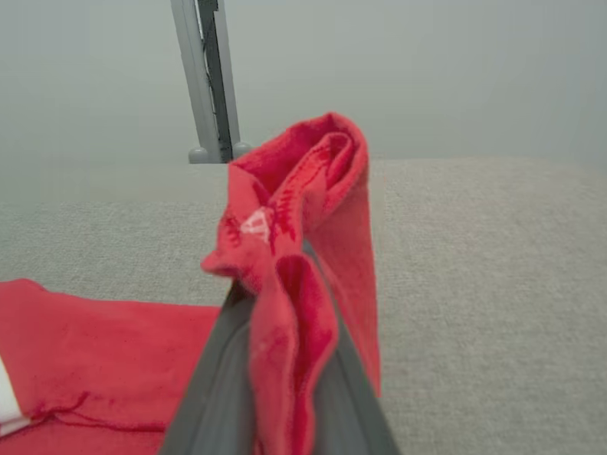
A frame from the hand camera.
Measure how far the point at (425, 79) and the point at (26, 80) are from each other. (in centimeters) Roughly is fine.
70 cm
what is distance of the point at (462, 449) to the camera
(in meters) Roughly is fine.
0.15 m
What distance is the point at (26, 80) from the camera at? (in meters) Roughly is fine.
0.65 m
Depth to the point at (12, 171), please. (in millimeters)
734 mm
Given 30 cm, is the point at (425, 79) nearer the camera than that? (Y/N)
N
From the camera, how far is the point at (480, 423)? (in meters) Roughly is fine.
0.16 m
